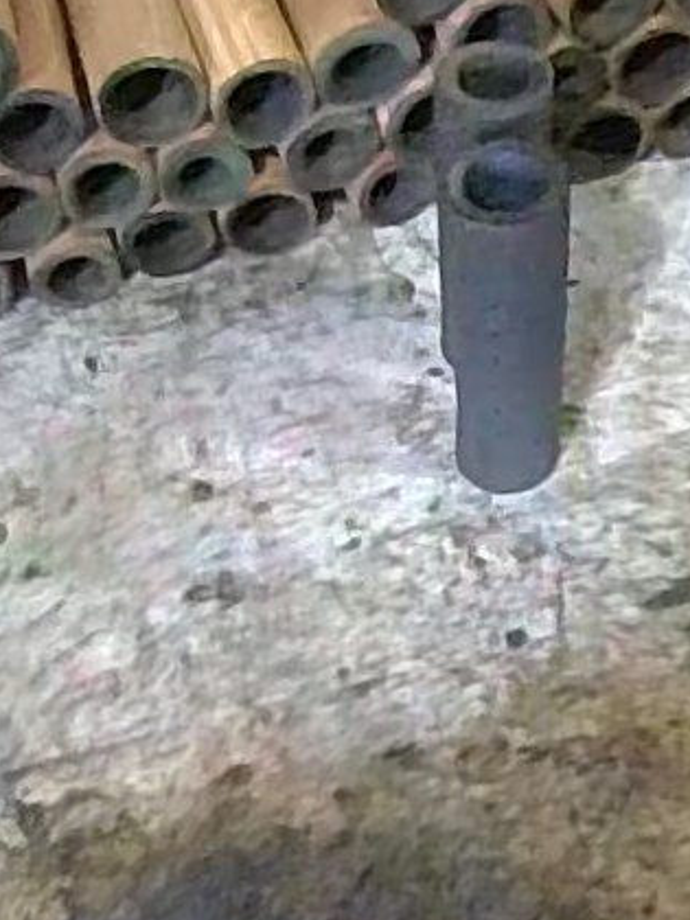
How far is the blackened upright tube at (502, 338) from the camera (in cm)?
59.0
